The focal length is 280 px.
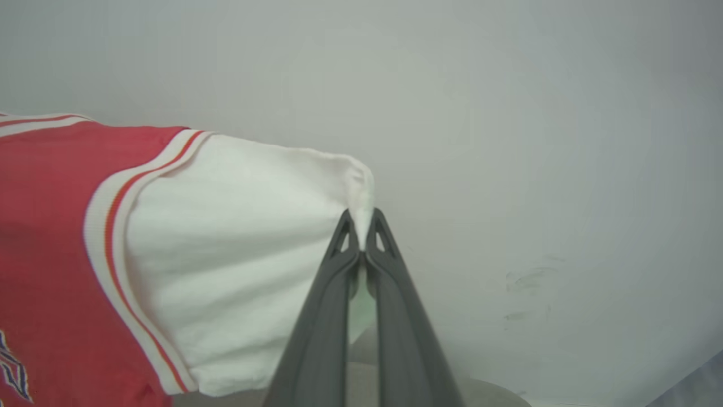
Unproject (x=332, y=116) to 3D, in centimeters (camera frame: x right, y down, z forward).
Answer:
(-3.5, -10.8, 35.0)

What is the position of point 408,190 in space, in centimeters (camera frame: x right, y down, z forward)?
(7.0, -1.5, 39.7)

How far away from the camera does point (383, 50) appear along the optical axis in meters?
0.314

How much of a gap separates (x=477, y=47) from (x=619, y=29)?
0.156 metres

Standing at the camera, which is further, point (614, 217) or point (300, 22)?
point (614, 217)

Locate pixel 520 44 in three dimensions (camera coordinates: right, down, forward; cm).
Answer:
(18.3, -17.8, 30.8)

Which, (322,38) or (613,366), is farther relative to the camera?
(613,366)

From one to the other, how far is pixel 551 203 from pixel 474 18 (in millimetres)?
275

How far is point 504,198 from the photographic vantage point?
0.397m

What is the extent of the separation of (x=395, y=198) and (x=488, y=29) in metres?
0.233

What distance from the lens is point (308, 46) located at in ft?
1.028

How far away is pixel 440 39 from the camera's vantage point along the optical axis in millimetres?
307

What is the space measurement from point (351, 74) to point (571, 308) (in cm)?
55.8

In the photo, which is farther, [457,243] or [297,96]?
[457,243]

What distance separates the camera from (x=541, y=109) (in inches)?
13.36

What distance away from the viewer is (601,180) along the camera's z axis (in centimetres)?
38.1

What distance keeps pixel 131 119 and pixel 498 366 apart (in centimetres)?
79.3

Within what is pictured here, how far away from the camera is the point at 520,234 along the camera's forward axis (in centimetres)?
42.4

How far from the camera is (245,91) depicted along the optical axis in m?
0.338

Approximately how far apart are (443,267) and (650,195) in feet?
1.062

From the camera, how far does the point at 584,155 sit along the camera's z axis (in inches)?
14.36

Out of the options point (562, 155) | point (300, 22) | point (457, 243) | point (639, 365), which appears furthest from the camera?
point (639, 365)

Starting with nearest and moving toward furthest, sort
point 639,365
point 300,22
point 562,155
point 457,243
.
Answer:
point 300,22
point 562,155
point 457,243
point 639,365
